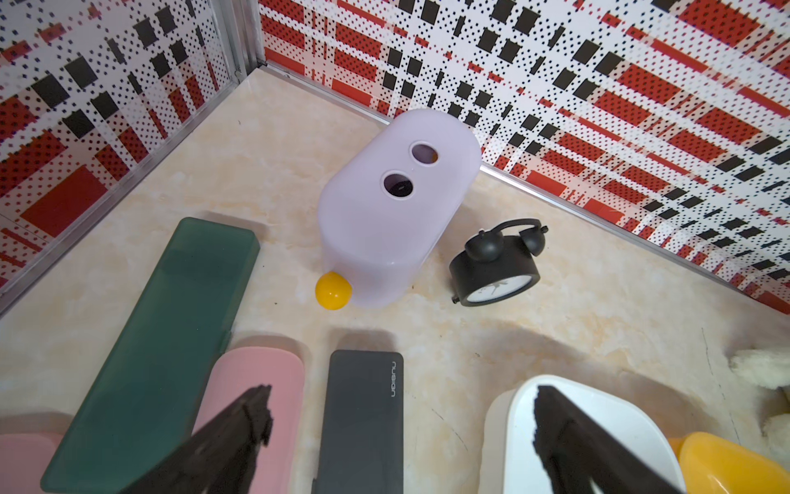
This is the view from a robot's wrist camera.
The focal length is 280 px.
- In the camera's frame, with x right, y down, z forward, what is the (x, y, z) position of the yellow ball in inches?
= (-2.2, 1.4, 9.1)
